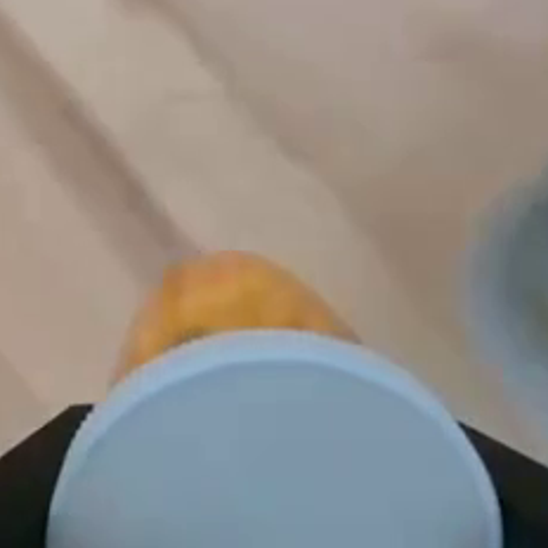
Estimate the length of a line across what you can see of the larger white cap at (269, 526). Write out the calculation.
True size ≈ 4.3 cm
Endpoints: (50, 526), (499, 526)
Apparent size = 499 − 50 = 449 px
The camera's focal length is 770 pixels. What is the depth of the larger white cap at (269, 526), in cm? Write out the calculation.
Distance = focal length × true size / apparent size = 770 × 4.3 / 449 = 7.4 cm
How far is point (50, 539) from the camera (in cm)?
7.5
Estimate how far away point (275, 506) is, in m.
0.072
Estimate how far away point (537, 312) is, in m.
0.221
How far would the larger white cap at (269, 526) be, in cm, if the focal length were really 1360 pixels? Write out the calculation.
Distance = focal length × true size / apparent size = 1360 × 4.3 / 449 = 13.0 cm
